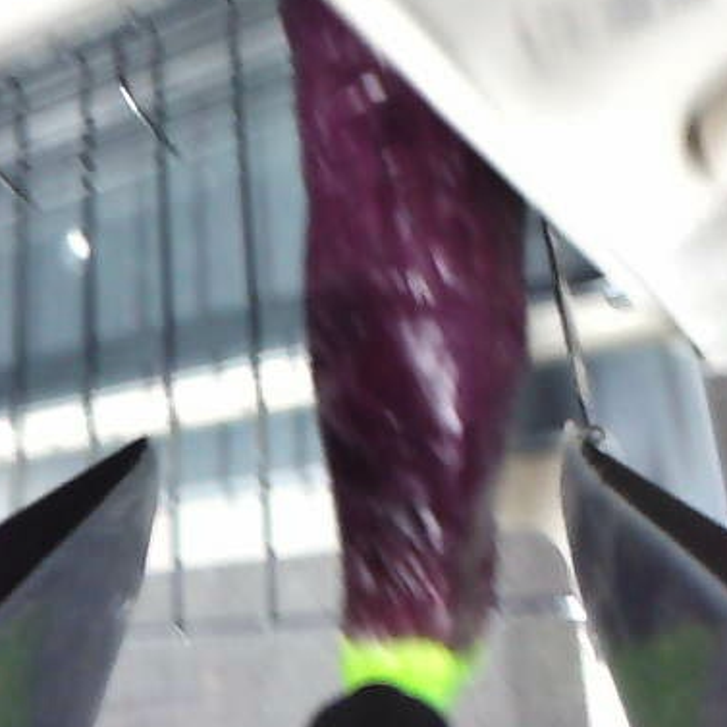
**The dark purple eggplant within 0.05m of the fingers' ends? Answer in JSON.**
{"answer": true}

